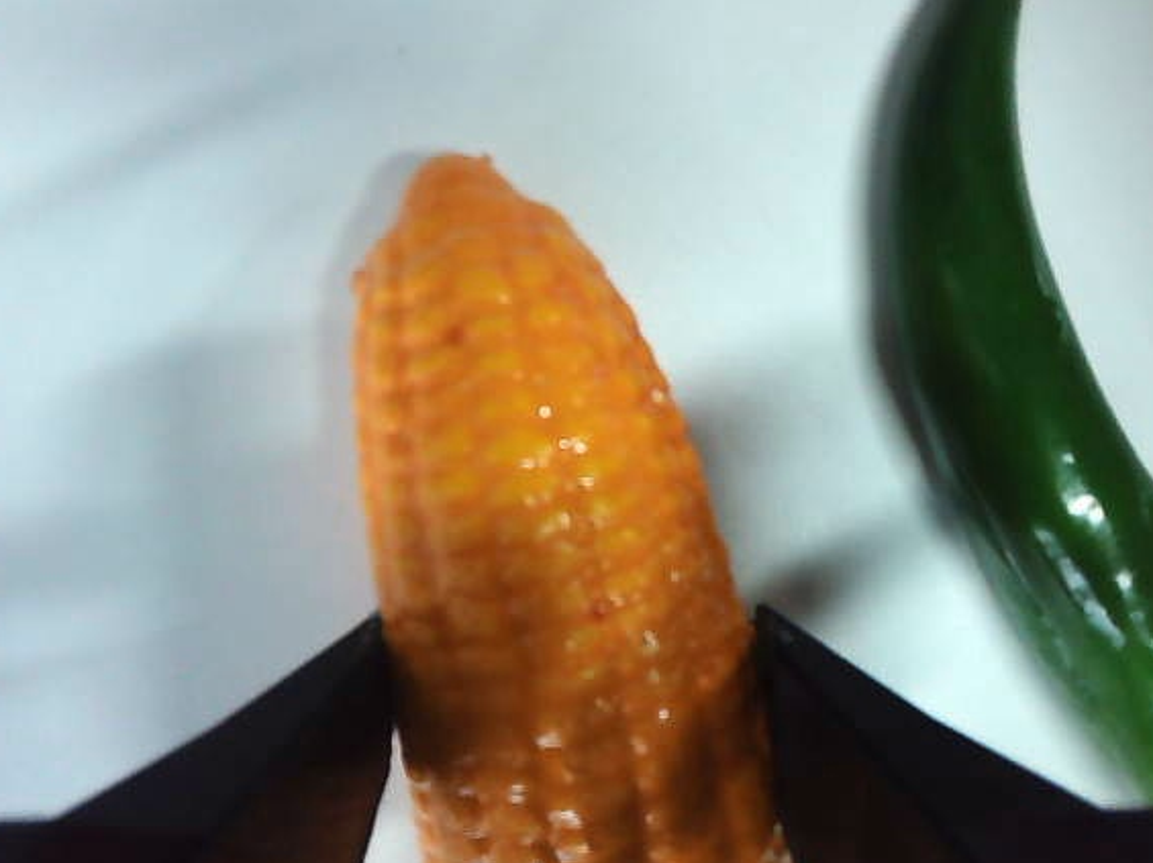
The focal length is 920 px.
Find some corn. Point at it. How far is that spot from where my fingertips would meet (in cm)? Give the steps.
Where the fingertips would meet: at (583, 674), depth ≈ 12.3 cm
Corn: at (531, 553), depth ≈ 10.6 cm
Ahead = object depth - fingertip depth = 10.6 - 12.3 = -1.7 cm
Right of the fingertips ≈ -0.6 cm
Down from the fingertips ≈ -1.8 cm
Total distance = √(ahead² + right² + down²) = √((-1.7)² + (-0.6)² + (-1.8)²) = 2.5 cm
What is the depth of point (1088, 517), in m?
0.131
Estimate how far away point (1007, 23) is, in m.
0.138
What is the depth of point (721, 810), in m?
0.108
